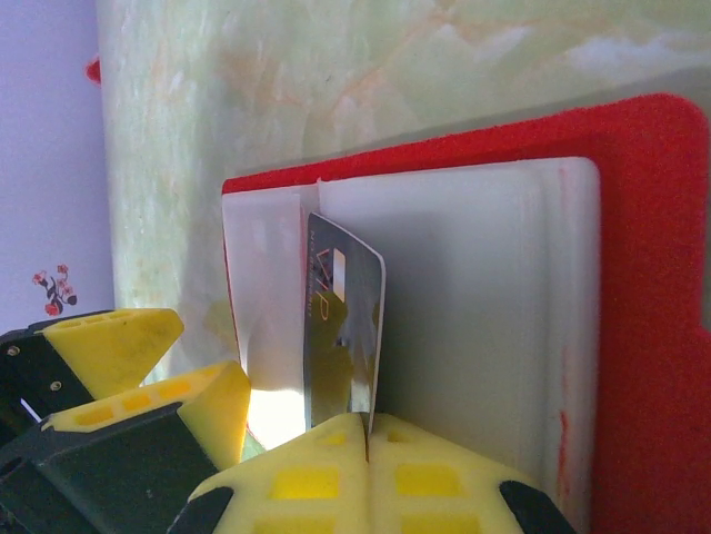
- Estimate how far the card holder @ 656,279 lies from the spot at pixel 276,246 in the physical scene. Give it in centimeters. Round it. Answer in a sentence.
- The Euclidean distance from the spot at pixel 276,246 to the card holder @ 656,279 measures 11 cm.
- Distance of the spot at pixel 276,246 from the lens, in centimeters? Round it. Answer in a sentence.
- The depth of the spot at pixel 276,246 is 14 cm.
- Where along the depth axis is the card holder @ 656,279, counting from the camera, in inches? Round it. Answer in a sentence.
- The card holder @ 656,279 has a depth from the camera of 2 in.
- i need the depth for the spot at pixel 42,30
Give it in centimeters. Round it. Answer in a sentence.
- The spot at pixel 42,30 has a depth from the camera of 49 cm.
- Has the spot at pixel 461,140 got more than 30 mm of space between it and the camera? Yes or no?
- yes
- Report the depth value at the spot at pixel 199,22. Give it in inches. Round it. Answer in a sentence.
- In camera coordinates, the spot at pixel 199,22 has a depth of 8 in.
